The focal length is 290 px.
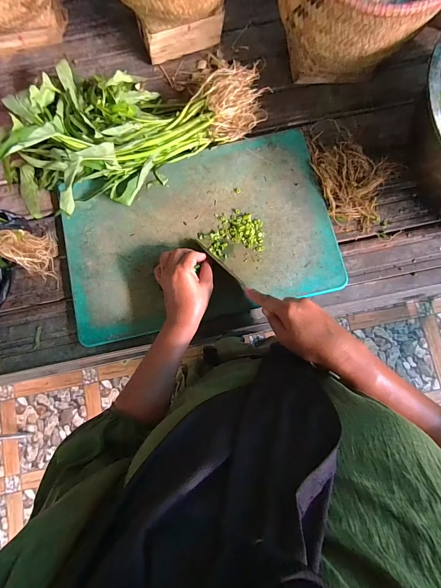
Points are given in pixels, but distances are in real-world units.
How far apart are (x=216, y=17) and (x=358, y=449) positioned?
0.693 metres

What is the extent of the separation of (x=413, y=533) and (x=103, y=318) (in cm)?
43.9

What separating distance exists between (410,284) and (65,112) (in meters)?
0.639

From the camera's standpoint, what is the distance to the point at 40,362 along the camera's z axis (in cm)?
47.7

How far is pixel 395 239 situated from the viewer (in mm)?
497

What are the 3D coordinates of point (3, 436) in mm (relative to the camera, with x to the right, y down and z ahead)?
(-983, 647, 1311)

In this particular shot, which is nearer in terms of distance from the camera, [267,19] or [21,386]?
[267,19]

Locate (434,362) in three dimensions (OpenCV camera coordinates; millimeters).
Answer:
(1020, 325, 1390)

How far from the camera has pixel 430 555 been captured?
169 mm

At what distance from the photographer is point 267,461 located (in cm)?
20.8

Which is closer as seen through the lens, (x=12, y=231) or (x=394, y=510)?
(x=394, y=510)

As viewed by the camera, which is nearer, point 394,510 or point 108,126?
point 394,510

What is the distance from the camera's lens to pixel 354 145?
0.507 metres

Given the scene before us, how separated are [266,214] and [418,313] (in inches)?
50.00

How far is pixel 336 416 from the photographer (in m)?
0.251

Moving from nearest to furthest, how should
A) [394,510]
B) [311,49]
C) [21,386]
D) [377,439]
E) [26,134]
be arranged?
[394,510], [377,439], [26,134], [311,49], [21,386]

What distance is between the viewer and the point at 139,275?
1.594 ft

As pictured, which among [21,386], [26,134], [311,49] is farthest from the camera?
[21,386]

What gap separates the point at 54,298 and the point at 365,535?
509mm

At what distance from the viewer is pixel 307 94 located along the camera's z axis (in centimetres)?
54.6

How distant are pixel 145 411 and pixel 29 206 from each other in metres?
0.422

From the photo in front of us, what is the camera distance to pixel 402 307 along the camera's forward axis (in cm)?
140.1

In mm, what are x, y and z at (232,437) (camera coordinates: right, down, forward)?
(10, 112, 227)
